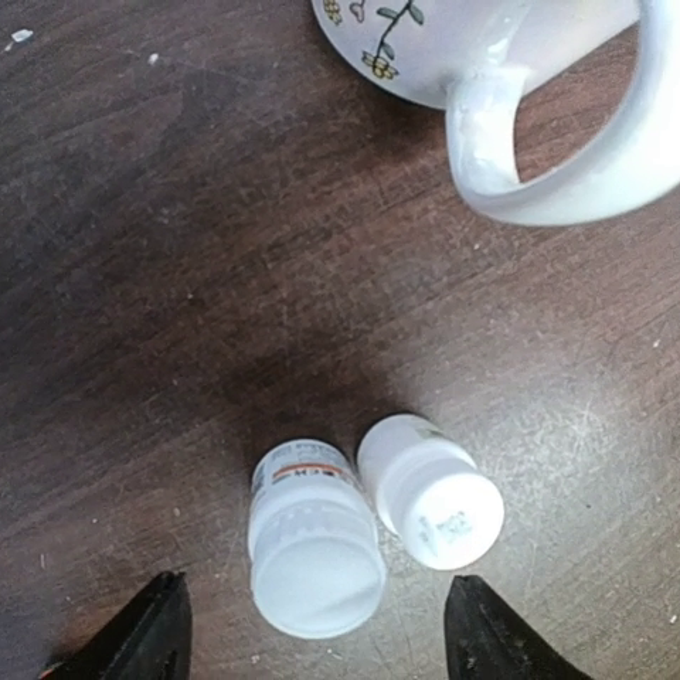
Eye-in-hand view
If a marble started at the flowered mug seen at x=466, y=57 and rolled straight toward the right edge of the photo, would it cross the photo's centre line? no
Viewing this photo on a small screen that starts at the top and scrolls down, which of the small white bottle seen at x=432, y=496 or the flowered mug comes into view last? the small white bottle
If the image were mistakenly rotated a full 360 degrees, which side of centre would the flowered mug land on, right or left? right
